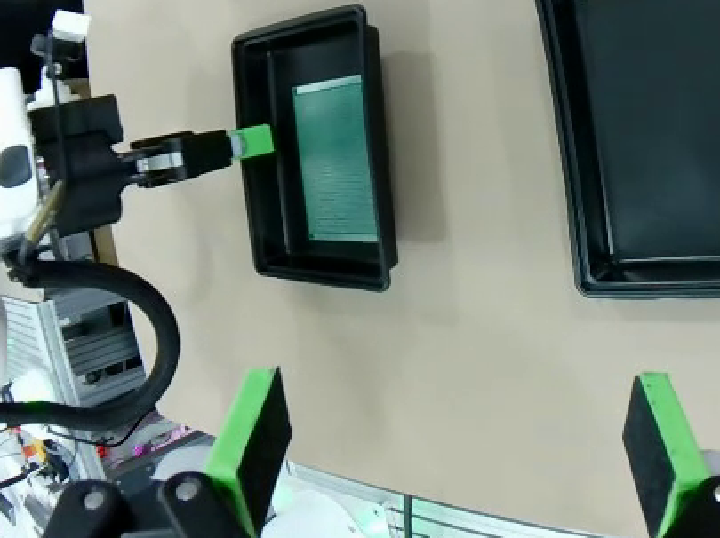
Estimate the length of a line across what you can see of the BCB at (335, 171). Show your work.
Actual size ≈ 12.0 cm
Endpoints: (326, 81), (343, 240)
Size in the image = √((343 − 326)² + (240 − 81)²) = 160 px
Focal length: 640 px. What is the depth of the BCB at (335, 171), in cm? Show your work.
Distance = focal length × actual size ÷ size in the image = 640 × 12.0 ÷ 160 = 48.0 cm
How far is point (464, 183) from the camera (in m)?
0.428
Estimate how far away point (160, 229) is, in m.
0.665
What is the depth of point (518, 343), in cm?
42.6
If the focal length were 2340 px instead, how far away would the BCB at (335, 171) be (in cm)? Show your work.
Distance = focal length × actual size ÷ size in the image = 2340 × 12.0 ÷ 160 = 175.5 cm
